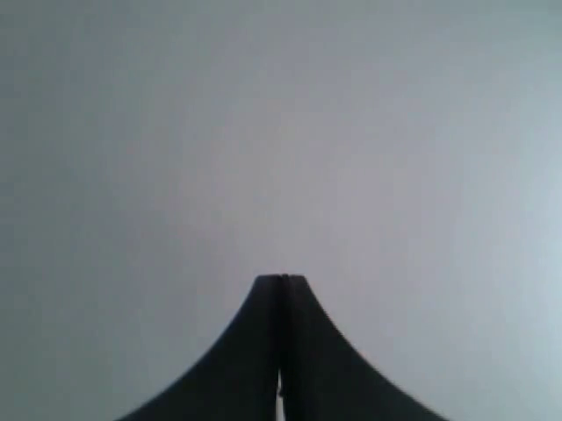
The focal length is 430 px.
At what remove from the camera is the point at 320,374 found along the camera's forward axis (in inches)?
2.81

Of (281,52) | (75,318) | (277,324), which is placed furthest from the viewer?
(281,52)

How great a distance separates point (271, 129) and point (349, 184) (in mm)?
75

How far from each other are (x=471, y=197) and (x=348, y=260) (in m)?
0.12

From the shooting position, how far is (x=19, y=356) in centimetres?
30.6

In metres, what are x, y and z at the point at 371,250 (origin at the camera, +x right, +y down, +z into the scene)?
(0.073, 0.047, 0.340)

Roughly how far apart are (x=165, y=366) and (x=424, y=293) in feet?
0.67

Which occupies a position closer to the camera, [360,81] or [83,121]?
[83,121]

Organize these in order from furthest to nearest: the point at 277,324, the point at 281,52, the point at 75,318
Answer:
the point at 281,52 → the point at 75,318 → the point at 277,324

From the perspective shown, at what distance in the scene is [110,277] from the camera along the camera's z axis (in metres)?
0.32

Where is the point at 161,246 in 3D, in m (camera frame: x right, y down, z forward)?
(-0.087, 0.041, 0.320)

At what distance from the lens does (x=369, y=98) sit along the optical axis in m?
0.35

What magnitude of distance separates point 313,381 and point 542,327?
0.36 metres

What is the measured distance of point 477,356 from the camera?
1.127 feet

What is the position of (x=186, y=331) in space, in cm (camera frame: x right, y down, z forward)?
(-6.8, 10.3, 31.8)

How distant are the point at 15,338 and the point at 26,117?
0.516ft

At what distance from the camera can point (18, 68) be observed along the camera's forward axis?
1.040 ft

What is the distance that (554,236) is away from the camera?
1.179 feet

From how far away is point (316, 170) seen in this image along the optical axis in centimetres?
33.9

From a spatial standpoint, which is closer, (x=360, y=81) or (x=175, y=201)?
(x=175, y=201)

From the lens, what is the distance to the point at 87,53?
1.059 feet

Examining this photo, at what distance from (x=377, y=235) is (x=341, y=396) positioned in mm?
285
